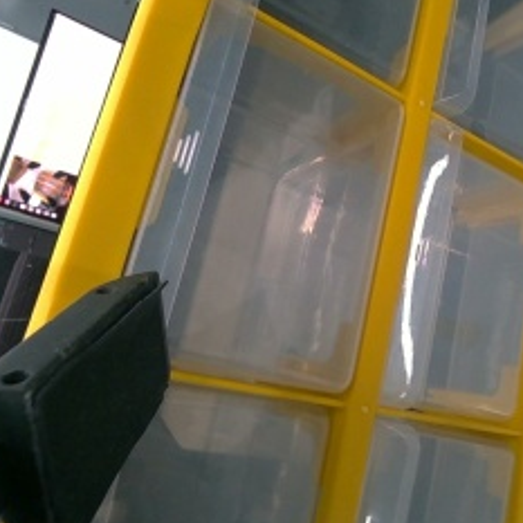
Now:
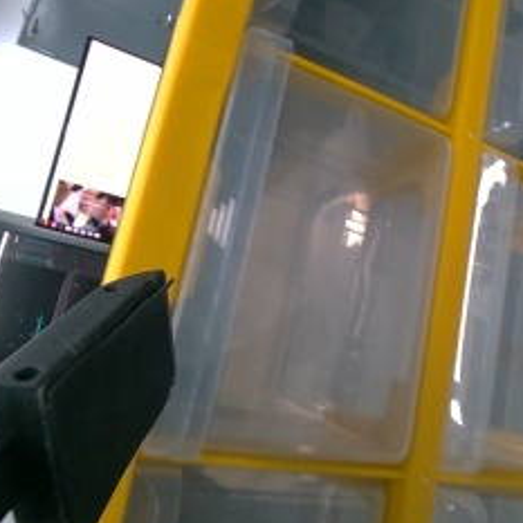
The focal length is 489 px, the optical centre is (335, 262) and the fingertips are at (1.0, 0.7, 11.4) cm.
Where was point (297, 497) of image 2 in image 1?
[248, 416]
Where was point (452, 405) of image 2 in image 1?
[393, 348]
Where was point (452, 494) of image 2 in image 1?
[391, 426]
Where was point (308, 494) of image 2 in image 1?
[259, 415]
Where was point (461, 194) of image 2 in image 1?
[409, 158]
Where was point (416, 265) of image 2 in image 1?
[366, 221]
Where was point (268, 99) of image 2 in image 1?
[232, 52]
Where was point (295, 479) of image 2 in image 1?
[247, 400]
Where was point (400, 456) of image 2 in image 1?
[342, 387]
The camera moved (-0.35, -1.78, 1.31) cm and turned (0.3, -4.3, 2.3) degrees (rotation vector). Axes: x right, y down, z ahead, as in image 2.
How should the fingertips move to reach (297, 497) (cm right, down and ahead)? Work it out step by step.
Same point in image 1: (248, 416)
Lens distortion: small
With the camera's turn undone = (248, 416) rotated by (-0.3, 4.3, -2.3) degrees = (292, 420)
Parallax in y = 420 − 497 = -77 px
Pixels from centre = 420 − 262 = 158 px
Depth = (focal length × move down − pixels from centre × move ahead) ÷ parallax = (489 × (-1.78) − 158 × 1.31) ÷ (-77) = (-870.42 − 206.98) ÷ (-77) = -1077.4 ÷ (-77) = 14.0 cm
Right of the camera = (x − centre x) × depth ÷ focal length = (297 − 335) × 14.0 ÷ 489 = -1.1 cm
Down from the camera = (y − centre y) × depth ÷ focal length = (497 − 262) × 14.0 ÷ 489 = 6.7 cm
From the fingertips = (right, down, depth) − fingertips = (-1.1, 6.7, 14.0) − (1.0, 0.7, 11.4) = (-2.1, 6.0, 2.6) cm
Between the fingers? no
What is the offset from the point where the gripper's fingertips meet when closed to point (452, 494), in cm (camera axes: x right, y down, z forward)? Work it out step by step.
Same point in image 1: (391, 426)
Lens distortion: small
With the camera's turn undone = (391, 426) rotated by (-0.3, 4.3, -2.3) degrees = (435, 428)
Parallax in y = 428 − 494 = -66 px
Pixels from centre = 428 − 262 = 166 px
Depth = (focal length × move down − pixels from centre × move ahead) ÷ parallax = (489 × (-1.78) − 166 × 1.31) ÷ (-66) = (-870.42 − 217.46) ÷ (-66) = -1087.88 ÷ (-66) = 16.5 cm
Right of the camera = (x − centre x) × depth ÷ focal length = (452 − 335) × 16.5 ÷ 489 = 3.9 cm
Down from the camera = (y − centre y) × depth ÷ focal length = (494 − 262) × 16.5 ÷ 489 = 7.8 cm
From the fingertips = (right, down, depth) − fingertips = (3.9, 7.8, 16.5) − (1.0, 0.7, 11.4) = (2.9, 7.1, 5.1) cm
Between the fingers? no
